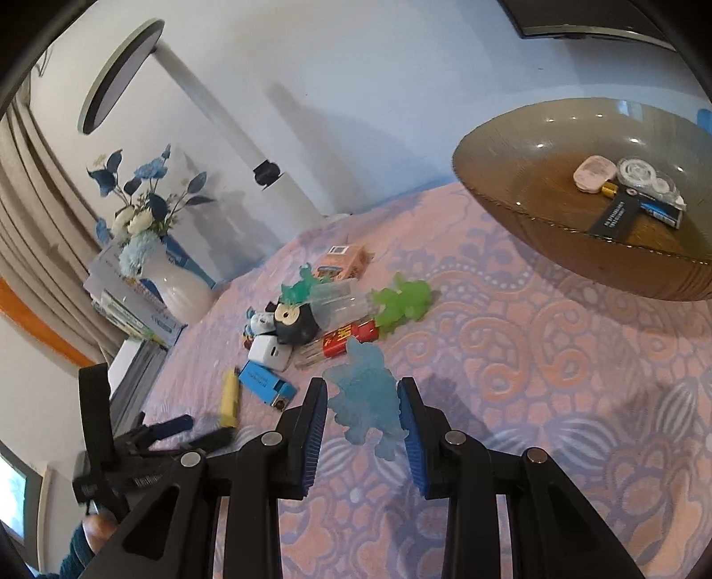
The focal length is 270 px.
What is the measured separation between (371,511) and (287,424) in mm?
79

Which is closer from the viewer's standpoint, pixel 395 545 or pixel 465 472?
pixel 465 472

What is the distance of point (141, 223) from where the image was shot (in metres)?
0.337

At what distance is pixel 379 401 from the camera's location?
114 millimetres

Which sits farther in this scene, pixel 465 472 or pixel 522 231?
pixel 522 231

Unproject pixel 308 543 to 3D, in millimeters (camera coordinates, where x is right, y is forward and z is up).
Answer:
(-29, 116, -132)

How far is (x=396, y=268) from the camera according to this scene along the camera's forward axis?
0.242 m

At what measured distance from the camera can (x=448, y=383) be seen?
0.144m

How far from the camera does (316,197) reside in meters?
0.415

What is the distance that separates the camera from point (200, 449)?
0.178 m

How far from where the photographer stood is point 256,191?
0.425 m

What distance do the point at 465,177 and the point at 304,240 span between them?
0.834 feet

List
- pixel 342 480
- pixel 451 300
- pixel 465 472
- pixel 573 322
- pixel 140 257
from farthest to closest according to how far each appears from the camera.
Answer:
pixel 140 257, pixel 451 300, pixel 342 480, pixel 573 322, pixel 465 472

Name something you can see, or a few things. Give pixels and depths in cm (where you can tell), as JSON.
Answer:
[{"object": "brown glass bowl", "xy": [512, 178]}, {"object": "white vase", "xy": [174, 285], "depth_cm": 41.5}, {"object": "pink patterned cloth", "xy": [534, 379], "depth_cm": 11.5}, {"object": "yellow tube", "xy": [229, 397], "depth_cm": 23.7}]

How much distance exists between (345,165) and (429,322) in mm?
297

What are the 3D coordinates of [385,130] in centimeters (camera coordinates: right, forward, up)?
(3.6, 30.8, 24.7)

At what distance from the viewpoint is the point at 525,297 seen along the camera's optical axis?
0.484 feet

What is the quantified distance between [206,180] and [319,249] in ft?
1.028
